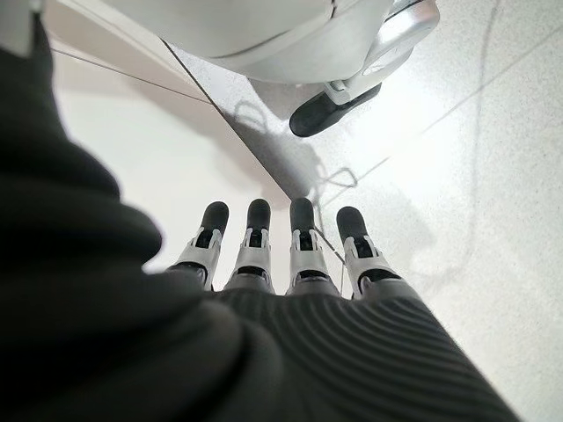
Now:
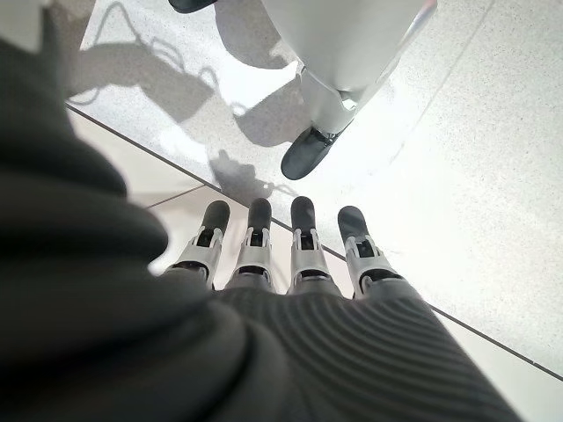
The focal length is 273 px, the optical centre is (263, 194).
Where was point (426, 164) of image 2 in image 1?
[427, 166]
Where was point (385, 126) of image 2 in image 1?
[404, 114]
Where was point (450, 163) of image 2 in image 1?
[453, 173]
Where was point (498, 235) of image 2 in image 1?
[470, 261]
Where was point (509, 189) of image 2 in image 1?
[502, 221]
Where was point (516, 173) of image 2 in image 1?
[516, 208]
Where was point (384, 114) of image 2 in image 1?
[407, 102]
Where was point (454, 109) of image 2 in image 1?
[479, 120]
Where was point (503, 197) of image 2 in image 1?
[492, 227]
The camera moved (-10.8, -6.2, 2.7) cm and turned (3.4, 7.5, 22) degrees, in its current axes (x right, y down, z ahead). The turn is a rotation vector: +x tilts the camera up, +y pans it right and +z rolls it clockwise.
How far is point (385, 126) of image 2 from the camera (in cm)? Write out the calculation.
Match in image 1: (404, 114)
Lens distortion: small
Without the rotation = (404, 114) rotated by (-3.4, -7.5, -22) degrees = (326, 97)
Disparity in x = 326 - 385 = -59 px
Pixels from centre = 326 - 263 = 63 px
Depth = (focal length * move right - pixels from centre * move ahead) / disparity = (273 * (-10.8) - 63 * 2.7) / (-59) = (-2948.4 - 170.1) / (-59) = -3118.5 / (-59) = 52.9 cm
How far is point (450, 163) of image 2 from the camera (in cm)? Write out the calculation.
Match in image 1: (453, 173)
Lens distortion: too large to triangulate
Depth ≈ 53.1 cm
